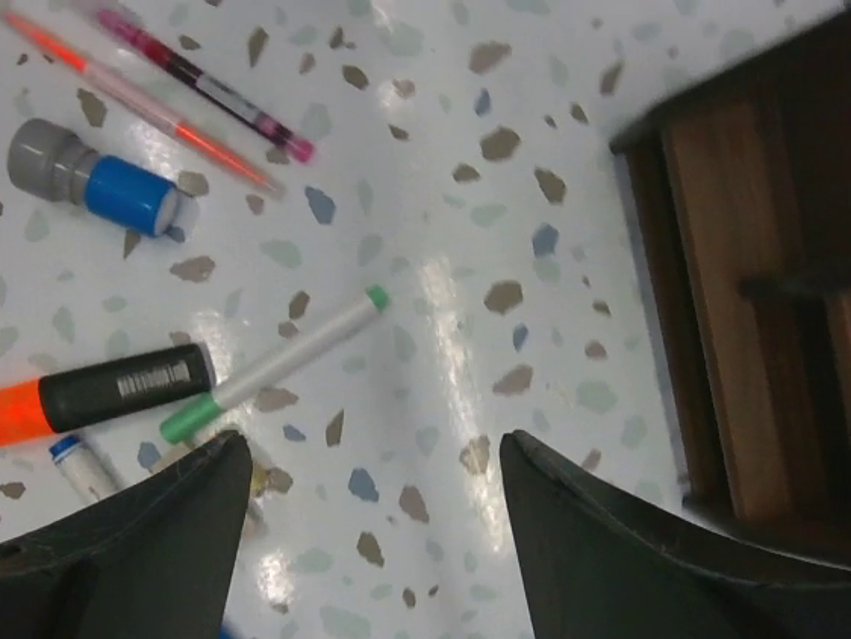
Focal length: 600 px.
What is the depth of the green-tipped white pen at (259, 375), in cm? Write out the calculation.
Physical size ≈ 12.3 cm
Endpoints: (164, 437), (386, 294)
Size in the image = sqrt((386 - 164)^2 + (437 - 294)^2) = 264 px
Distance = focal length * physical size / size in the image = 600 * 12.3 / 264 = 28.0 cm
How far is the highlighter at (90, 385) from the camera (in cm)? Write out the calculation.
Physical size ≈ 2.6 cm
Endpoints: (86, 366), (99, 421)
Size in the image = sqrt((99 - 86)^2 + (421 - 366)^2) = 57 px
Distance = focal length * physical size / size in the image = 600 * 2.6 / 57 = 27.4 cm
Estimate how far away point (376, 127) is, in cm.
27.7
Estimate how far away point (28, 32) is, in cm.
27.0
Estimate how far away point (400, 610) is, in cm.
29.5
